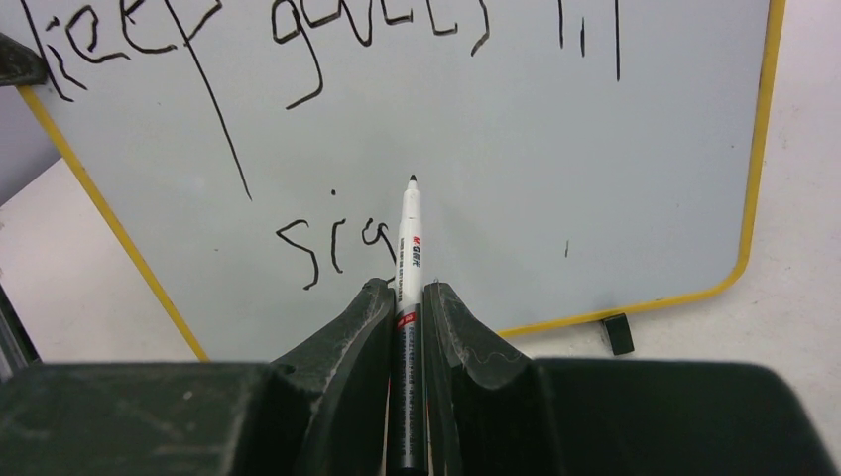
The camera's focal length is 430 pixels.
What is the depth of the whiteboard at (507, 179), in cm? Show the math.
Real size: about 36.2 cm
Edge pixels: (80, 179), (758, 179)
Size in the image = 758 - 80 = 678 px
Distance from the camera = focal length * real size / size in the image = 430 * 36.2 / 678 = 23.0 cm
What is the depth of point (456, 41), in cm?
19.5
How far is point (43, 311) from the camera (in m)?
0.400
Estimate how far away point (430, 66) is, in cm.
20.1
